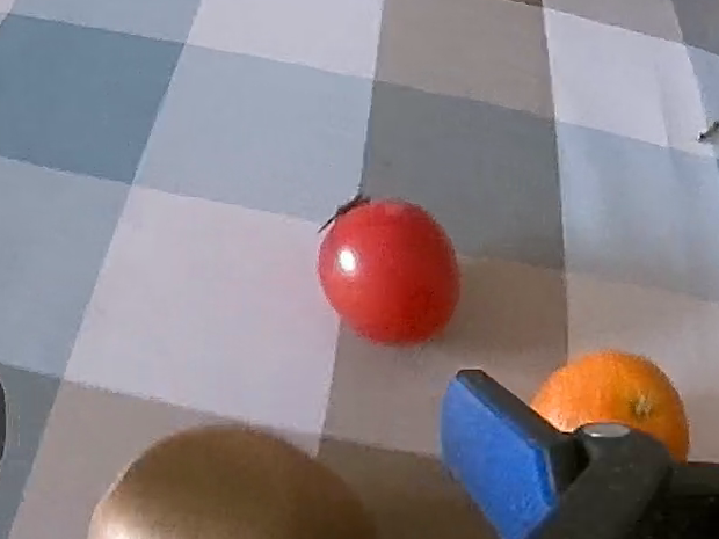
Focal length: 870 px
To grasp the red tomato @ (387, 260), the gripper must open about 3.5 cm.
The photo places the red tomato @ (387, 260) at a depth of 20.7 cm.
The distance of the orange @ (601, 386) from the red tomato @ (387, 260) is about 6.0 cm.
